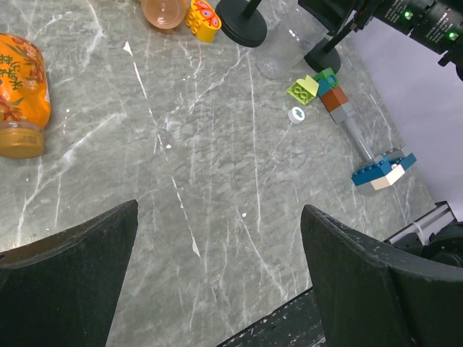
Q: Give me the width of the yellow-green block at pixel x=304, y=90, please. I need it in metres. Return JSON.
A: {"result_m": 0.048}
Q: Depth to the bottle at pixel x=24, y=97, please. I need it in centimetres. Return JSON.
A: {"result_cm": 27.7}
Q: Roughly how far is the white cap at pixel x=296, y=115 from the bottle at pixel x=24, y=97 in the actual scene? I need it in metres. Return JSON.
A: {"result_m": 0.405}
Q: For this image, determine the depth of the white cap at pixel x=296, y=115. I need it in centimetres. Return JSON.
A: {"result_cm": 51.7}
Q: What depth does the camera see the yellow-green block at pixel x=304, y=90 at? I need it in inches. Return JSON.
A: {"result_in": 21.1}
